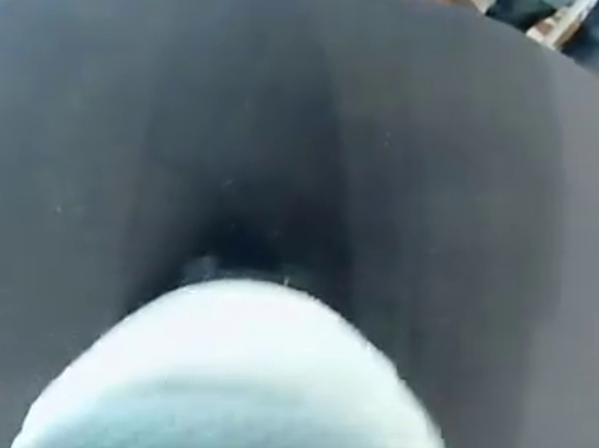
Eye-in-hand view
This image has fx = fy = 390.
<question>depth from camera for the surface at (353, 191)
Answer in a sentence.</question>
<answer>Looking through the camera, the surface at (353, 191) is about 16.9 centimeters away.</answer>
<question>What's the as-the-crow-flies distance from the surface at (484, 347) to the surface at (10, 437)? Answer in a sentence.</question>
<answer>A straight line from the surface at (484, 347) to the surface at (10, 437) would be 21.0 centimeters long.</answer>
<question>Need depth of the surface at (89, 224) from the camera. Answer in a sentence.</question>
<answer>From the look of it, the surface at (89, 224) is 14.4 centimeters from the camera.</answer>
